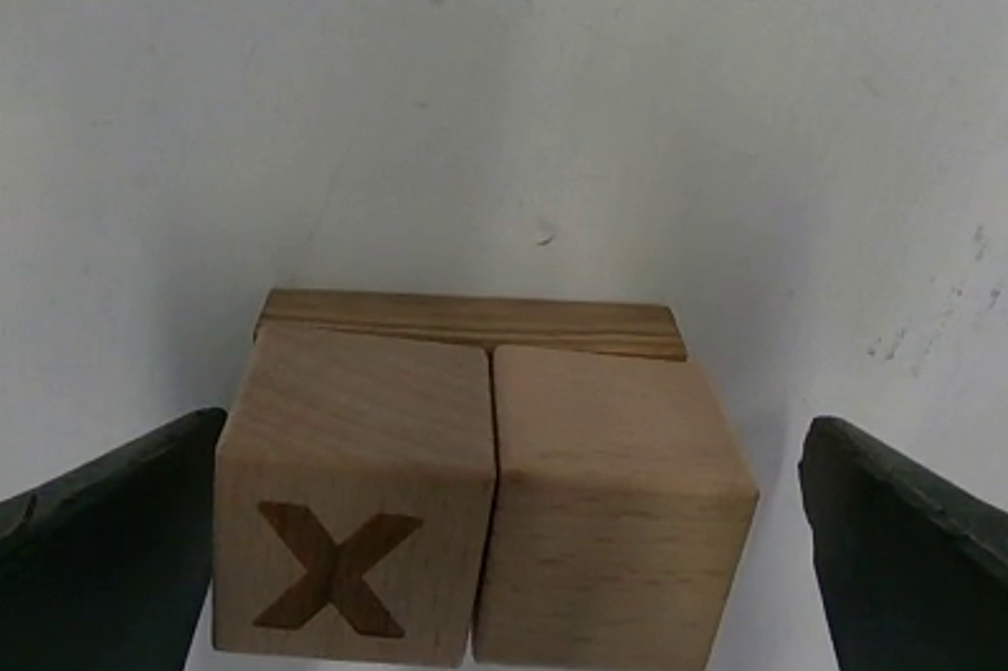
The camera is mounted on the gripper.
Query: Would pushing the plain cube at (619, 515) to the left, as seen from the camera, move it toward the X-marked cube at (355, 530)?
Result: yes
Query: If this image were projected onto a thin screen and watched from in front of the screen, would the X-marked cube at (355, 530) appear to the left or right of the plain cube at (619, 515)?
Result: left
